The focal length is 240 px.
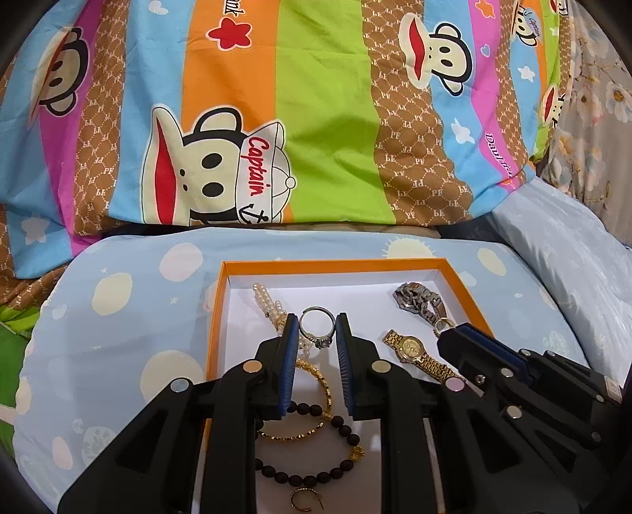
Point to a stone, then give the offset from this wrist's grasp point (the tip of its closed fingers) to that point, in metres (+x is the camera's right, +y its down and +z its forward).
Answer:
(322, 342), offset (0.004, 0.012, -0.005)

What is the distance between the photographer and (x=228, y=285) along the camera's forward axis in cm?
18.7

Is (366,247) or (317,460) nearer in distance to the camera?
(317,460)

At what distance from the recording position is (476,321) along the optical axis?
0.17 metres

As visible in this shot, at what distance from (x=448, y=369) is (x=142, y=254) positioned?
30.8cm

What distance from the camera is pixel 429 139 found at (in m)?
0.34

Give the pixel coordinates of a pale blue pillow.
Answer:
(573, 257)

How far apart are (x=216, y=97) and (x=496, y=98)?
0.63 metres

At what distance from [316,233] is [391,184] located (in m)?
0.16

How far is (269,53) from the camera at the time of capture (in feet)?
0.84

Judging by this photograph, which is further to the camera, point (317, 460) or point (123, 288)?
point (123, 288)

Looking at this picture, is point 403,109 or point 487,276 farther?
point 403,109

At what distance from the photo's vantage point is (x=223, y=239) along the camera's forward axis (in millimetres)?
242

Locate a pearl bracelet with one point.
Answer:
(269, 303)

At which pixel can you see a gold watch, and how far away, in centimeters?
[415,350], 16.8 centimeters

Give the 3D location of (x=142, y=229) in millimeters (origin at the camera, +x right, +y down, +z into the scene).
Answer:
(-243, -38, 277)

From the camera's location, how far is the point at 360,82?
0.30m

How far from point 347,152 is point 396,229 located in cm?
13.7

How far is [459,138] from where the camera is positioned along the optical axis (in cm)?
36.4

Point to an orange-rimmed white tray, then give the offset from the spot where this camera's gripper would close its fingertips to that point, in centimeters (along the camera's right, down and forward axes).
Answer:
[336,266], offset (1.7, -2.7, 7.2)

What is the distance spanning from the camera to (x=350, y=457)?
0.11 metres

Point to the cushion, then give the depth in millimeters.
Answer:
(119, 336), 144 millimeters

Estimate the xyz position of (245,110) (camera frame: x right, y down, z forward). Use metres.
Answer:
(-0.094, -0.194, 0.271)
